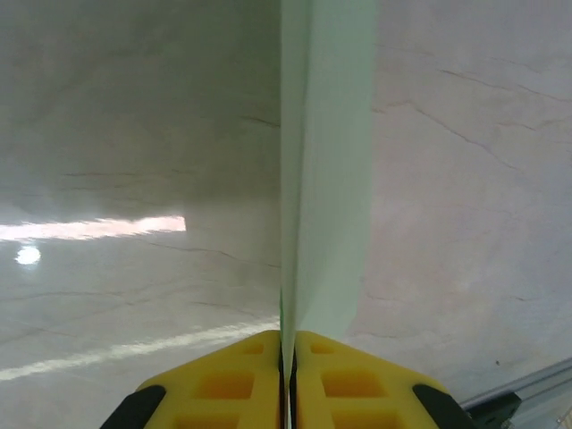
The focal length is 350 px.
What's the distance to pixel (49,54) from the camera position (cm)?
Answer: 8.6
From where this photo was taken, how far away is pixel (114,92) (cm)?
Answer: 9.6
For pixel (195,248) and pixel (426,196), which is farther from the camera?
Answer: pixel (426,196)
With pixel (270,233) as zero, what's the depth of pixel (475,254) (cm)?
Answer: 7.3
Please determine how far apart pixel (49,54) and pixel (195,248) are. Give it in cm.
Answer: 7.3
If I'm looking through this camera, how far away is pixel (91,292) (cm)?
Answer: 12.0
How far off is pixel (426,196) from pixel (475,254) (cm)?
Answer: 7.4
